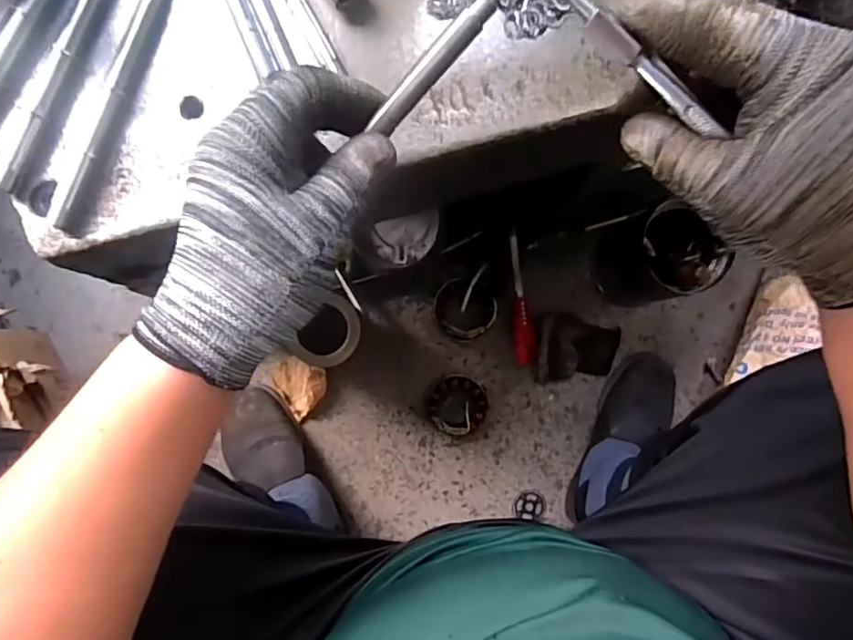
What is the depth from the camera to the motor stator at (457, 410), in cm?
80.3
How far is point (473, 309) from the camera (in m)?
0.767
